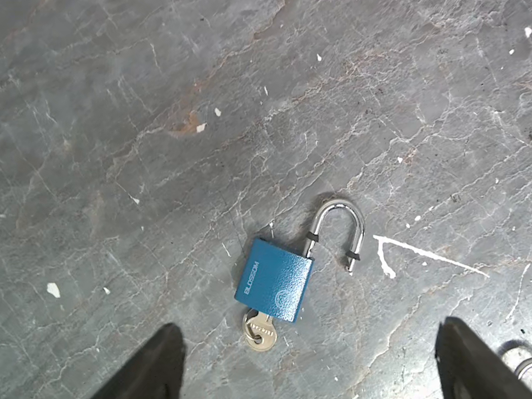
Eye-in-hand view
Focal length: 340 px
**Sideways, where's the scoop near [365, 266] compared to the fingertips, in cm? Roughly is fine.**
I can't tell, because I don't see any scoop.

